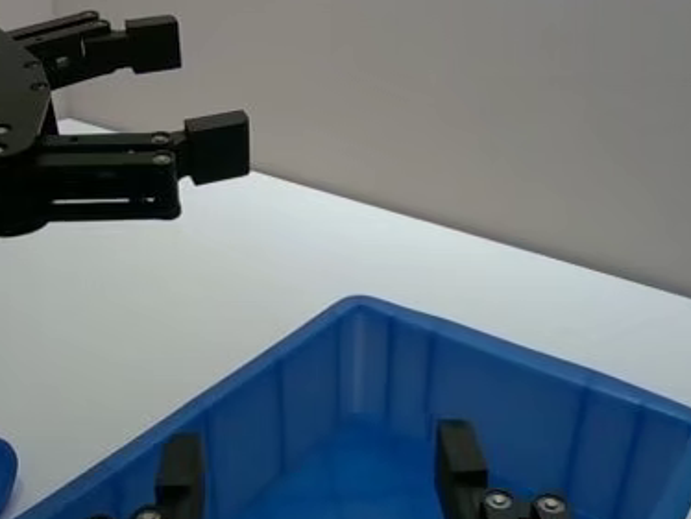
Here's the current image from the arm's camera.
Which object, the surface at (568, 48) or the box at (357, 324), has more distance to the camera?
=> The surface at (568, 48) is further away.
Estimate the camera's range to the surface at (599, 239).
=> 22.7 inches from the camera.
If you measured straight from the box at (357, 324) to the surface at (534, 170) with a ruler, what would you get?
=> About 10.7 inches apart.
